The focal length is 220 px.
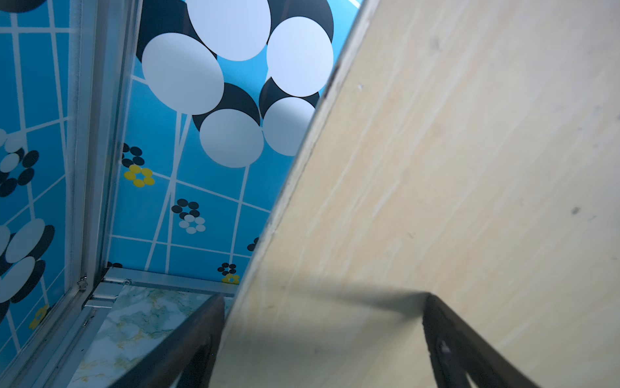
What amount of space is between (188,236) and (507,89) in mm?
487

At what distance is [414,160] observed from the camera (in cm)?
6.9

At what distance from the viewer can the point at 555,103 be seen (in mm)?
63

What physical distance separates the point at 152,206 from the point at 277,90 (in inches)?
11.24

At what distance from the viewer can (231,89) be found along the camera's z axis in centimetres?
31.3

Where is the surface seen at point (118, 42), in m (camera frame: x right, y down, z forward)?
(-0.212, -0.158, 0.247)

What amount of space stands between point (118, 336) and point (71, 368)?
0.050 meters

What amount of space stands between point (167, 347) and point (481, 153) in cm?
11.2

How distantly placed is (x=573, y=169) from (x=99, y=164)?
45.8cm

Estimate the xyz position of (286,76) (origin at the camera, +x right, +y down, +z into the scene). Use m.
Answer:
(-0.033, -0.160, 0.314)

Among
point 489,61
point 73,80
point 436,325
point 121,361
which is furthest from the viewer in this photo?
point 121,361

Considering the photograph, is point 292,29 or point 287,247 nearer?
point 287,247

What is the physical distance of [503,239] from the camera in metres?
0.085

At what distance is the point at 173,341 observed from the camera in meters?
0.072

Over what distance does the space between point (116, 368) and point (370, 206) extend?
453mm

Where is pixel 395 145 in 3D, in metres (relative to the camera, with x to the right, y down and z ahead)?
(0.027, -0.014, 0.066)

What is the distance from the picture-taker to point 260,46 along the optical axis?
289 millimetres

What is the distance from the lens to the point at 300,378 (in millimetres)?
110

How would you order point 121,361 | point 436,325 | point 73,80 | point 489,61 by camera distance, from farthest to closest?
point 121,361, point 73,80, point 436,325, point 489,61

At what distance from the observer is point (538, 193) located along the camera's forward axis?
0.077 meters

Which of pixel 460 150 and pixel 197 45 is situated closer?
pixel 460 150

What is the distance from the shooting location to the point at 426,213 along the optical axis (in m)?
0.078

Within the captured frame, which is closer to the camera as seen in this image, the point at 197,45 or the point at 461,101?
the point at 461,101
